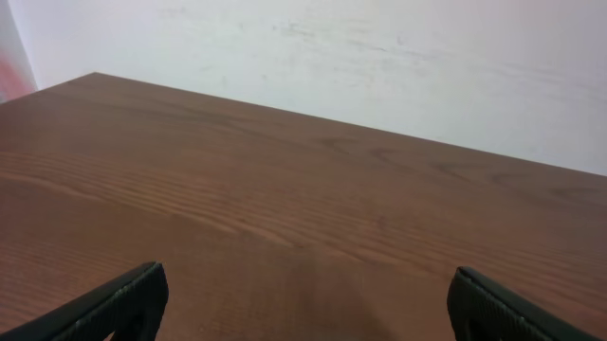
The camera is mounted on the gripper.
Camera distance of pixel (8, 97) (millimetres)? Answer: It's about 703 mm away.
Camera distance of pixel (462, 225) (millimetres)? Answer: It's about 397 mm away.
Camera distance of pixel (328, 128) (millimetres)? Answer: It's about 588 mm away.
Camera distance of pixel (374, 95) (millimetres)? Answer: It's about 602 mm away.
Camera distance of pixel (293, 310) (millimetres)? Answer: It's about 266 mm away.
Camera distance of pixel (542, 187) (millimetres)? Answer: It's about 515 mm away.
